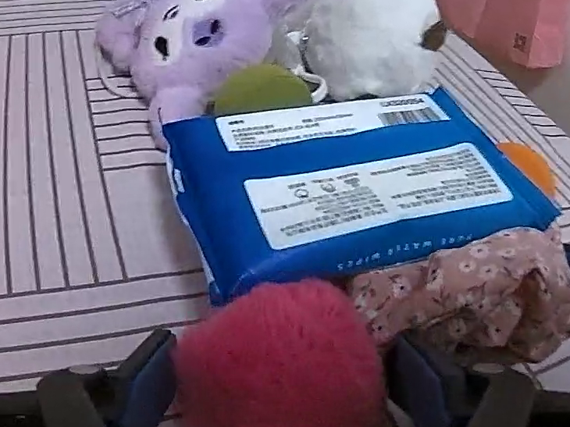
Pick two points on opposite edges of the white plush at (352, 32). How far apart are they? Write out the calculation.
True size ≈ 7.1 cm
Endpoints: (305, 40), (439, 18)
Size in pixels = √((439 − 305)² + (40 − 18)²) = 136 px
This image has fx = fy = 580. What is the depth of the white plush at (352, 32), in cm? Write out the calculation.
Distance = focal length × true size ÷ size in pixels = 580 × 7.1 ÷ 136 = 30.3 cm
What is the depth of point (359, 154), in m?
0.205
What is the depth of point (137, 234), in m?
0.211
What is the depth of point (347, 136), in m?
0.211
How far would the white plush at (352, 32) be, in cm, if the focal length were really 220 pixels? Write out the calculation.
Distance = focal length × true size ÷ size in pixels = 220 × 7.1 ÷ 136 = 11.5 cm
